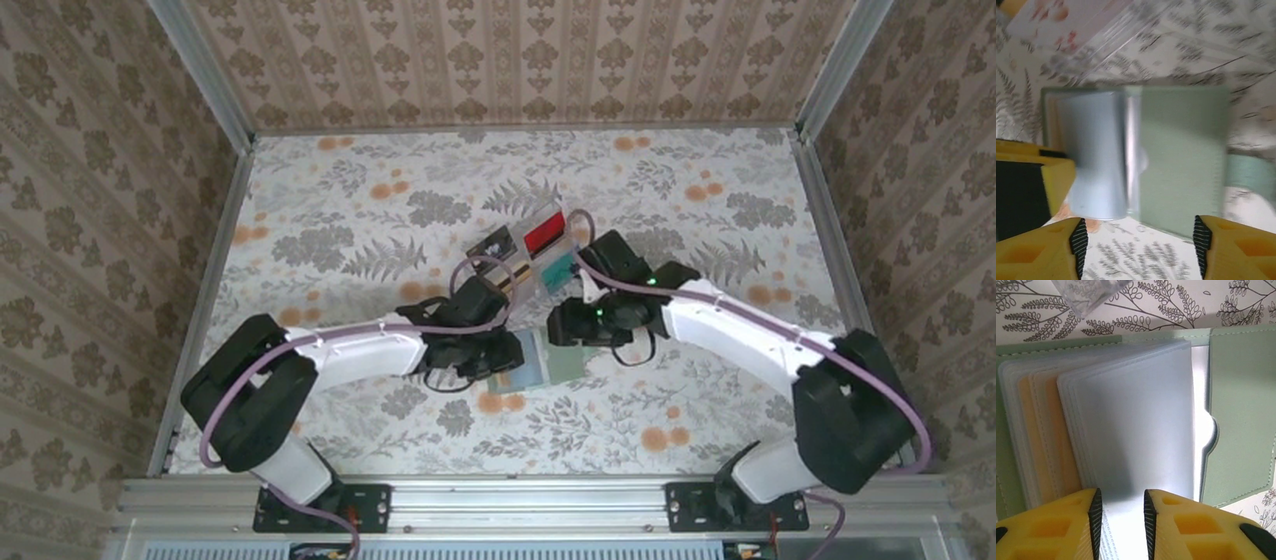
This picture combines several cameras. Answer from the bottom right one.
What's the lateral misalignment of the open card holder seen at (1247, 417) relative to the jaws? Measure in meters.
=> Just about 0.077 m to the right.
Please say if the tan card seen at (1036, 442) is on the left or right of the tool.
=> I'm going with left.
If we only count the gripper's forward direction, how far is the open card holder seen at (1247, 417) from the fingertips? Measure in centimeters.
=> 6.3 cm forward.
